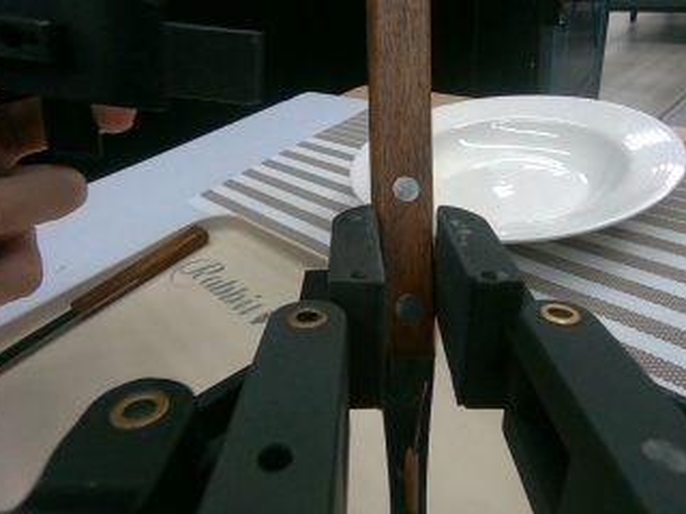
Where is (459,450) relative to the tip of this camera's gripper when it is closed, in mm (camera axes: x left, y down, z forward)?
(-30, 70, 70)

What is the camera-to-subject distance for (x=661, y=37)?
2.844 metres

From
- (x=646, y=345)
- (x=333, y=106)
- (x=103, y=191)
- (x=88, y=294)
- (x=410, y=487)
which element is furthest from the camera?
(x=333, y=106)

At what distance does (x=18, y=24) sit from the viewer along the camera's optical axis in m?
0.098

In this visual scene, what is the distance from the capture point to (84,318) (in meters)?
0.303

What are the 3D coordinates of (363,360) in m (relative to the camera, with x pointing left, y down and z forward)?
(-0.004, 0.017, 0.078)

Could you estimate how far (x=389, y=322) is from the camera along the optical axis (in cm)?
9.8

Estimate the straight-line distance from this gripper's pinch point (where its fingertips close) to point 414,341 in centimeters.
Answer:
1.7

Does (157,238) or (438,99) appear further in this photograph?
(438,99)

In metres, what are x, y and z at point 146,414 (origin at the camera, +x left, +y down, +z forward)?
(0.023, 0.019, 0.057)

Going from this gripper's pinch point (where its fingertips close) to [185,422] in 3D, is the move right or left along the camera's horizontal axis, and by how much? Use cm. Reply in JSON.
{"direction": "left", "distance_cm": 3.4}

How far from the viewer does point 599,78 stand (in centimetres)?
186.0

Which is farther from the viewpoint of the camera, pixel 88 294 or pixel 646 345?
pixel 88 294

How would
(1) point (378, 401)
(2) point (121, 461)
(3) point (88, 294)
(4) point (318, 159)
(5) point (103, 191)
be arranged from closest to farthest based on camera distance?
(2) point (121, 461), (1) point (378, 401), (3) point (88, 294), (4) point (318, 159), (5) point (103, 191)

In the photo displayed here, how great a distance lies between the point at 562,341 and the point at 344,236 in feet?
0.145

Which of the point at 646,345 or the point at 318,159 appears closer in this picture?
the point at 646,345

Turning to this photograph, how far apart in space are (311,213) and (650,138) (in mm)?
240

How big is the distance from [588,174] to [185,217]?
313 mm

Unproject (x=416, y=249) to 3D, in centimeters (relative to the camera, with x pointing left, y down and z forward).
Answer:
(-1.6, -0.2, 9.7)

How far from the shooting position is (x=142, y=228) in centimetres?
39.4

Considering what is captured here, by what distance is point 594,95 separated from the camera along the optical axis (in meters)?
1.874

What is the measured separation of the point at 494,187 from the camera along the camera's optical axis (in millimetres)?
333

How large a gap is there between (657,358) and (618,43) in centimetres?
347.2

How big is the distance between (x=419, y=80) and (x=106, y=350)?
250 mm

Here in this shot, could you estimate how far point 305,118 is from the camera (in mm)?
538

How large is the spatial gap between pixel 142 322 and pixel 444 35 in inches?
48.12

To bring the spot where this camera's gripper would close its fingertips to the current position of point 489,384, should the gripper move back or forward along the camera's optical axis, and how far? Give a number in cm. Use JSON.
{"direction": "back", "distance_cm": 3.1}
